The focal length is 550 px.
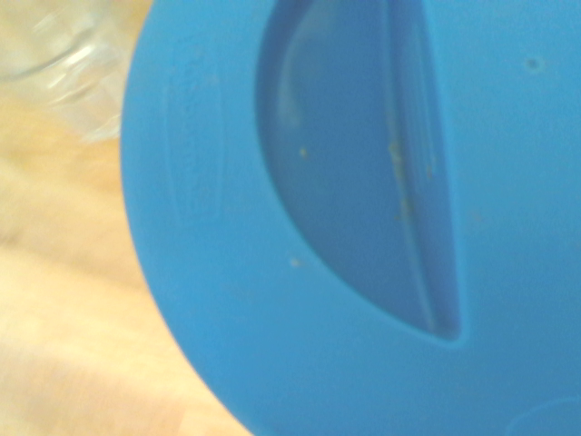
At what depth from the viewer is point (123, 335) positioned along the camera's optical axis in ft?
1.233

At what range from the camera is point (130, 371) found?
1.228ft

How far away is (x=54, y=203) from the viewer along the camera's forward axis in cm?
38.4

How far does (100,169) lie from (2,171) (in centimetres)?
6.8

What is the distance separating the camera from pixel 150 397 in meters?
0.372

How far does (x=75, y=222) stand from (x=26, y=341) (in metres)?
0.087

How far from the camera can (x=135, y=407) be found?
14.64 inches

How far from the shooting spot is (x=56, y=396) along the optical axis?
37.4 cm

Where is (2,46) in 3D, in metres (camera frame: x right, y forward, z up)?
(-0.196, 0.375, 0.113)

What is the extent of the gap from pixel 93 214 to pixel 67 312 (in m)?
0.068

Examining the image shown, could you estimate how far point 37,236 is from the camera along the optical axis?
38.2cm

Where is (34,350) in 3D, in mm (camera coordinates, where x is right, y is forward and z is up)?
(-174, 377, -93)

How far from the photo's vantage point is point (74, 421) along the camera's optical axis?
372mm

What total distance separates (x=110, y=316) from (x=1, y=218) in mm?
102

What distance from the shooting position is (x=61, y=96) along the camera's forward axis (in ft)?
1.292

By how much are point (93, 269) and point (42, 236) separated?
43 millimetres

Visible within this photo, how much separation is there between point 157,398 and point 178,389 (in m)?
0.015

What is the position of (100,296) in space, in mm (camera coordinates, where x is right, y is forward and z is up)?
(-130, 378, -57)
